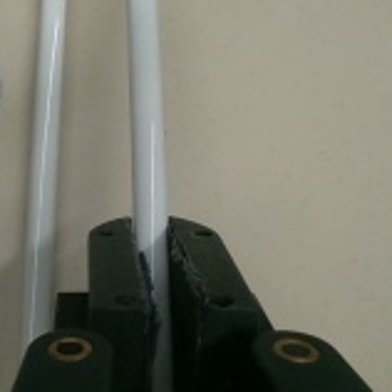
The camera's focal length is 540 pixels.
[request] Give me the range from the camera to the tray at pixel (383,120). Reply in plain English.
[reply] It's 16.5 cm away.
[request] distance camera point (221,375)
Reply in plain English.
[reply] 7.7 cm from the camera.
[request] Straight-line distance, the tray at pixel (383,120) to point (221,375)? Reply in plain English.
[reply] The distance is about 11.0 cm.
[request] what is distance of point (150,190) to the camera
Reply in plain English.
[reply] Looks like 10.4 cm.
